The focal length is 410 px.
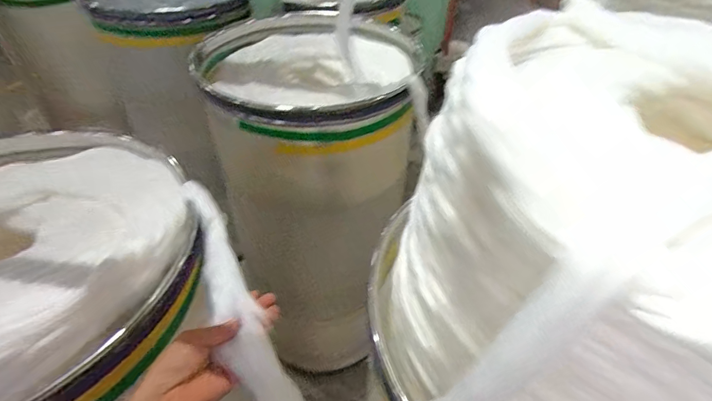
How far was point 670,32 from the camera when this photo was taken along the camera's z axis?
16.94 inches

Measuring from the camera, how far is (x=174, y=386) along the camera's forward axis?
383 mm

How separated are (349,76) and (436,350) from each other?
80.3 centimetres

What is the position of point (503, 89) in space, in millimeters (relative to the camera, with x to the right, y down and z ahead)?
(100, -75, 274)

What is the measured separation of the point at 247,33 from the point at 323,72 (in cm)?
23.1

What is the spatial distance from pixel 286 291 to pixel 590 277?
986 mm

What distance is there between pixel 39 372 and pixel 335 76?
827 mm

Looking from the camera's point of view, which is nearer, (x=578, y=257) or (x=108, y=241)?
(x=578, y=257)

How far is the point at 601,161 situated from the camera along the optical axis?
0.24m

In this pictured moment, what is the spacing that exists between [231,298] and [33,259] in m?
0.22

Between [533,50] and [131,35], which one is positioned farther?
[131,35]

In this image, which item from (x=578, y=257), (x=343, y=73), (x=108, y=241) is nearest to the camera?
(x=578, y=257)

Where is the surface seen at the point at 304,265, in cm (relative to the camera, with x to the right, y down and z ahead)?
(-13.3, 16.7, 106.3)

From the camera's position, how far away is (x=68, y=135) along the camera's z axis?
0.68m

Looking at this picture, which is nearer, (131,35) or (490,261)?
(490,261)

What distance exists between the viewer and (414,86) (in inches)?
32.60

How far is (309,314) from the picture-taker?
3.765 ft

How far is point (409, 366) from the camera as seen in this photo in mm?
478

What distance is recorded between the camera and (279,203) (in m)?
0.93

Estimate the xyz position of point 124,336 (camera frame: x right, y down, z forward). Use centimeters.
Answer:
(-23.8, 14.1, 42.9)

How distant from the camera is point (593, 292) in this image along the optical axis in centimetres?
19.3

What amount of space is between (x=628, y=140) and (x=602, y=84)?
4.30 inches

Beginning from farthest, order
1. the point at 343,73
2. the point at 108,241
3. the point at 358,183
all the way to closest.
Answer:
1. the point at 343,73
2. the point at 358,183
3. the point at 108,241
